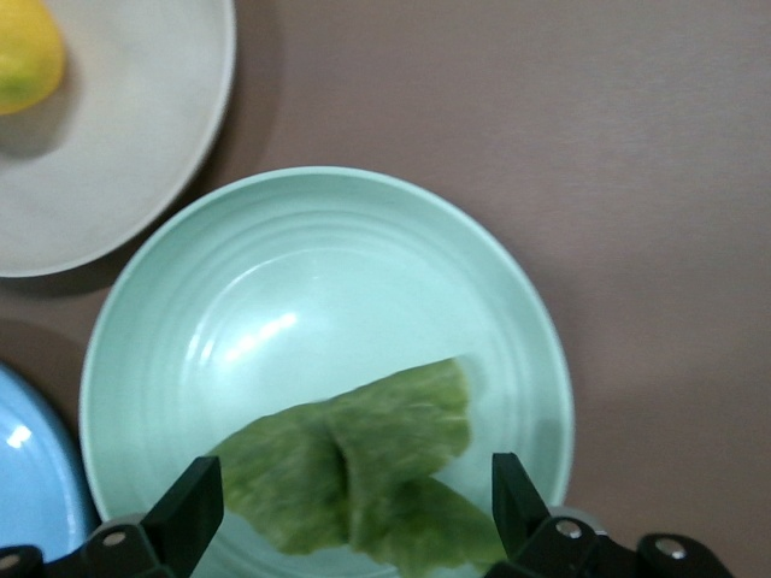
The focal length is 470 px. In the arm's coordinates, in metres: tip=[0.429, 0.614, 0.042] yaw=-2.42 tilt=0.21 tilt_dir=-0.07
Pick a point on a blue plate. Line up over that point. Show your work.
Blue plate: pixel (31, 482)
Where the gripper would land: (365, 449)
Error right in the image: about -0.155 m
Error up in the image: about -0.023 m
Image right, in the arm's axes = (cos(yaw), sin(yaw)) = (cos(-2.42), sin(-2.42)) = (-0.751, -0.661)
Image up, in the arm's axes = (-sin(yaw), cos(yaw)) = (0.661, -0.751)
Move = error right * image right + error up * image up = -0.155 * (-0.751, -0.661) + (-0.023) * (0.661, -0.751) = (0.101, 0.120) m
Target = tip + move = (0.429, 0.614) + (0.101, 0.120) = (0.530, 0.734) m
Length of the move = sqrt(0.101^2 + 0.120^2) = 0.157 m
Already lined up (within 0.02 m)? 0.157 >= 0.02, so no
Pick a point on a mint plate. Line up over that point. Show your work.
Mint plate: pixel (301, 278)
Where the gripper would land: (365, 449)
Error right in the image: about -0.030 m
Error up in the image: about 0.067 m
Image right, in the arm's axes = (cos(yaw), sin(yaw)) = (cos(-2.42), sin(-2.42)) = (-0.751, -0.661)
Image up, in the arm's axes = (-sin(yaw), cos(yaw)) = (0.661, -0.751)
Move = error right * image right + error up * image up = -0.030 * (-0.751, -0.661) + 0.067 * (0.661, -0.751) = (0.067, -0.030) m
Target = tip + move = (0.429, 0.614) + (0.067, -0.030) = (0.496, 0.584) m
Length of the move = sqrt(0.067^2 + (-0.030)^2) = 0.073 m
Already lined up (within 0.02 m)? 0.073 >= 0.02, so no
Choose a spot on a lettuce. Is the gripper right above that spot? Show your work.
Lettuce: pixel (363, 470)
Where the gripper would land: (365, 449)
Error right in the image: about -0.001 m
Error up in the image: about -0.007 m
Image right, in the arm's axes = (cos(yaw), sin(yaw)) = (cos(-2.42), sin(-2.42)) = (-0.751, -0.661)
Image up, in the arm's axes = (-sin(yaw), cos(yaw)) = (0.661, -0.751)
Move = error right * image right + error up * image up = -0.001 * (-0.751, -0.661) + (-0.007) * (0.661, -0.751) = (-0.004, 0.006) m
Target = tip + move = (0.429, 0.614) + (-0.004, 0.006) = (0.425, 0.620) m
Length of the move = sqrt((-0.004)^2 + 0.006^2) = 0.007 m
Lined up (within 0.02 m)? 0.007 < 0.02, so yes
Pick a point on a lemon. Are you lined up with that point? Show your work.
Lemon: pixel (27, 53)
Where the gripper would land: (365, 449)
Error right in the image: about -0.136 m
Error up in the image: about 0.159 m
Image right, in the arm's axes = (cos(yaw), sin(yaw)) = (cos(-2.42), sin(-2.42)) = (-0.751, -0.661)
Image up, in the arm's axes = (-sin(yaw), cos(yaw)) = (0.661, -0.751)
Move = error right * image right + error up * image up = -0.136 * (-0.751, -0.661) + 0.159 * (0.661, -0.751) = (0.207, -0.030) m
Target = tip + move = (0.429, 0.614) + (0.207, -0.030) = (0.636, 0.584) m
Length of the move = sqrt(0.207^2 + (-0.030)^2) = 0.209 m
Lined up (within 0.02 m)? 0.209 >= 0.02, so no
